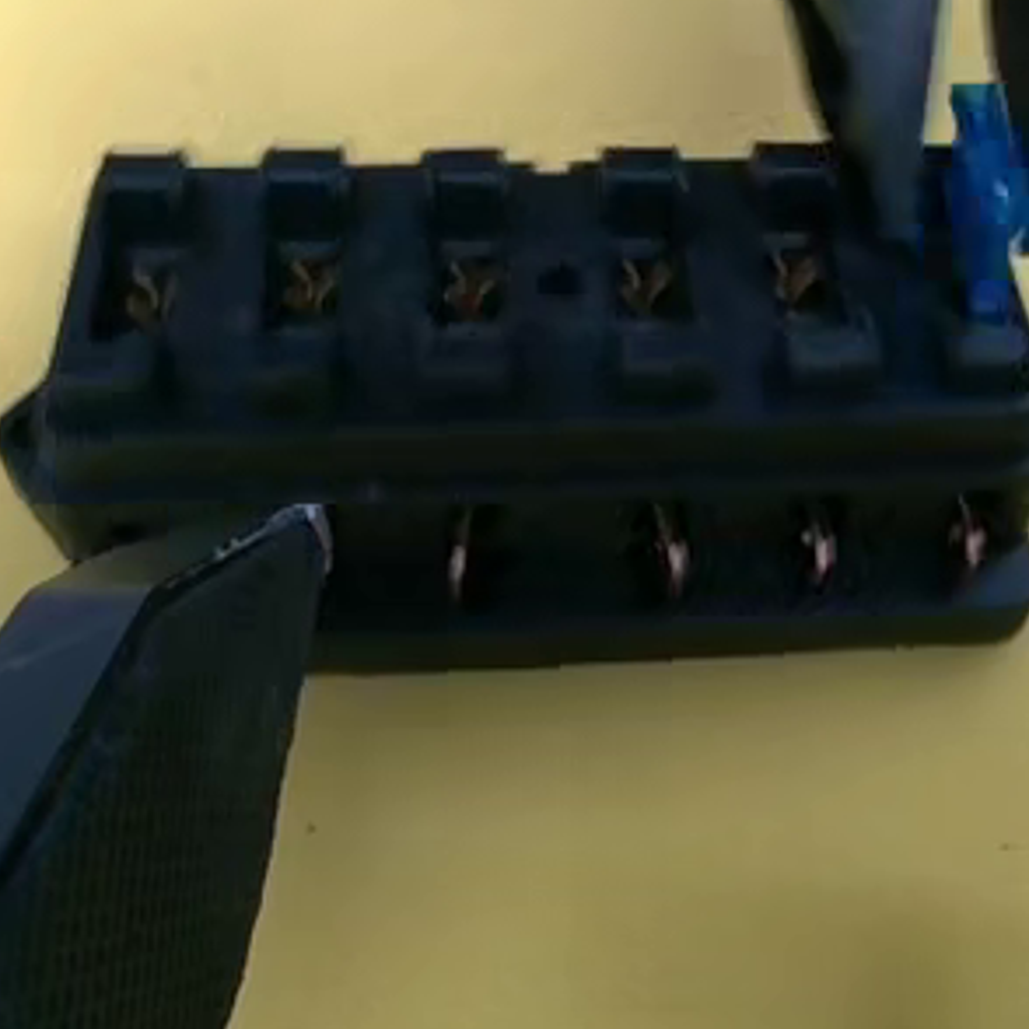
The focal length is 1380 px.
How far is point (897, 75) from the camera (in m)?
0.127
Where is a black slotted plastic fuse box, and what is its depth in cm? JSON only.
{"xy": [638, 404], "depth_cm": 12.5}
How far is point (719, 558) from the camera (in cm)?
13.5
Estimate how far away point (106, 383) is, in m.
0.121
